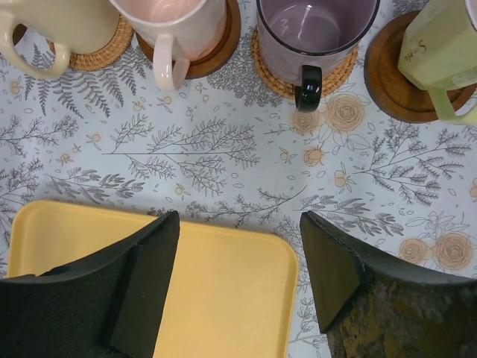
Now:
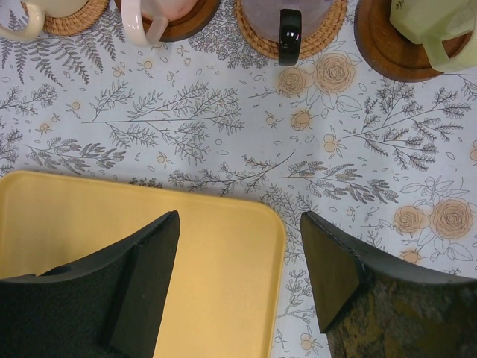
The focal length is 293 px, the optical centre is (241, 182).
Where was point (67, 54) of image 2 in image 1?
[89, 87]
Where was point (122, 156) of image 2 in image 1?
[141, 187]
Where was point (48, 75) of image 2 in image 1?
[69, 108]
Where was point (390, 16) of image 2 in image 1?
[399, 64]
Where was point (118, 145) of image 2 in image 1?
[137, 176]
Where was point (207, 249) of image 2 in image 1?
[222, 277]
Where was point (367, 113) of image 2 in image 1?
[375, 151]
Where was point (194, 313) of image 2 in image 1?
[208, 339]
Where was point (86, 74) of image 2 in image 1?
[107, 107]
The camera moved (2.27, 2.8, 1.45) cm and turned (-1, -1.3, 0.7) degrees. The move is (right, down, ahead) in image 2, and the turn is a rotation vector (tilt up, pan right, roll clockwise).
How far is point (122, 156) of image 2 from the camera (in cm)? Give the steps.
In image 1: (141, 187)
Lens distortion: small
Without the rotation = (141, 187) rotated by (1, 1.3, -0.7) degrees = (148, 183)
Disparity in y = 183 - 156 = 27 px
Pixels from centre = 183 - 182 = 1 px
Depth = (focal length * move down - pixels from centre * move ahead) / disparity = (293 * 2.8 - 1 * 1.45) / 27 = (820.4 - 1.45) / 27 = 818.95 / 27 = 30.3 cm
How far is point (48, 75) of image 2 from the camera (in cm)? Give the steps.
In image 1: (69, 108)
Lens distortion: small
Without the rotation = (69, 108) rotated by (1, 1.3, -0.7) degrees = (76, 106)
Disparity in y = 106 - 75 = 31 px
Pixels from centre = 106 - 182 = -76 px
Depth = (focal length * move down - pixels from centre * move ahead) / disparity = (293 * 2.8 - (-76) * 1.45) / 31 = (820.4 - (-110.2)) / 31 = 930.6 / 31 = 30.0 cm
